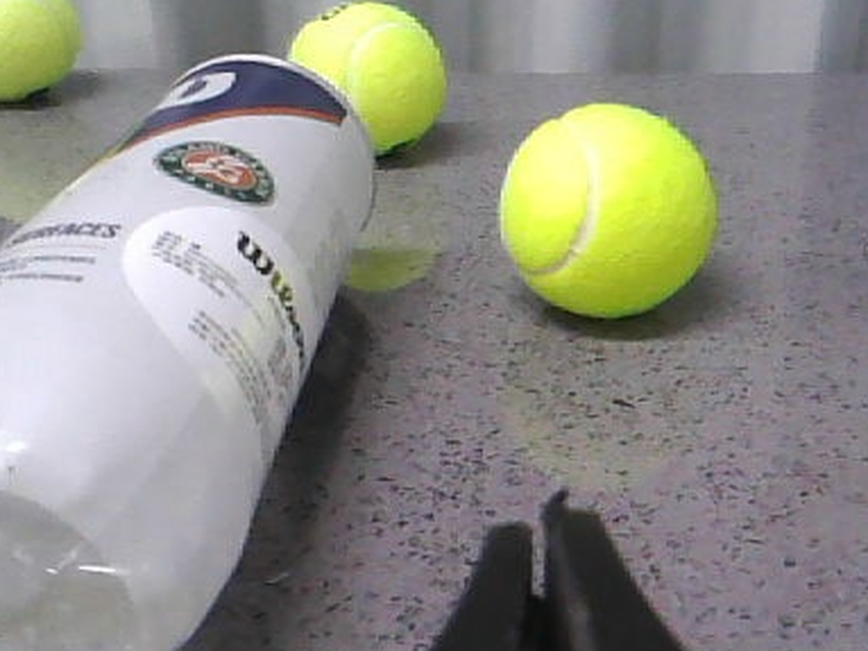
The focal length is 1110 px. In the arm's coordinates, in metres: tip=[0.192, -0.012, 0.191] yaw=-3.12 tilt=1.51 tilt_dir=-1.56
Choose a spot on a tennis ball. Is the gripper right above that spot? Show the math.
Tennis ball: pixel (610, 207)
Spot straight below the gripper: below the picture
Gap right in the picture ≈ 0.022 m
Gap up in the picture ≈ 0.210 m
Picture right, in the arm's axes = (cos(yaw), sin(yaw)) = (cos(-3.12), sin(-3.12)) = (-1.000, -0.022)
Picture up, in the arm's axes = (-sin(yaw), cos(yaw)) = (0.022, -1.000)
Move = gap right * picture right + gap up * picture up = 0.022 * (-1.000, -0.022) + 0.210 * (0.022, -1.000) = (-0.017, -0.210) m
New position = tip + move = (0.192, -0.012) + (-0.017, -0.210) = (0.175, -0.222) m
Distance to move = sqrt((-0.017)^2 + (-0.210)^2) = 0.211 m
Lined up (within 0.02 m)? 0.211 >= 0.02, so no
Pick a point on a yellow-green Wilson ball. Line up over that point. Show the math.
Yellow-green Wilson ball: pixel (368, 48)
Spot straight below the gripper: below the picture
Gap right in the picture ≈ -0.067 m
Gap up in the picture ≈ 0.363 m
Picture right, in the arm's axes = (cos(yaw), sin(yaw)) = (cos(-3.12), sin(-3.12)) = (-1.000, -0.022)
Picture up, in the arm's axes = (-sin(yaw), cos(yaw)) = (0.022, -1.000)
Move = gap right * picture right + gap up * picture up = -0.067 * (-1.000, -0.022) + 0.363 * (0.022, -1.000) = (0.075, -0.362) m
New position = tip + move = (0.192, -0.012) + (0.075, -0.362) = (0.267, -0.374) m
Distance to move = sqrt(0.075^2 + (-0.362)^2) = 0.370 m
Already lined up (within 0.02 m)? 0.370 >= 0.02, so no
